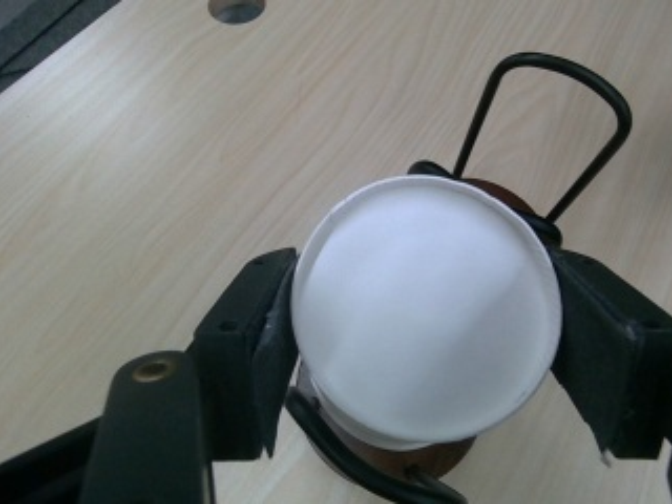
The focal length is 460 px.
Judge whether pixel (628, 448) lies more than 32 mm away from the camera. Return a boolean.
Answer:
True
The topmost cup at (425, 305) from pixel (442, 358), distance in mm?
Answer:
About 10 mm.
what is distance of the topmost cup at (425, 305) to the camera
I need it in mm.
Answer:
About 84 mm.
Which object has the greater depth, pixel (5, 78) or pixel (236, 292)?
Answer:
Pixel (5, 78).
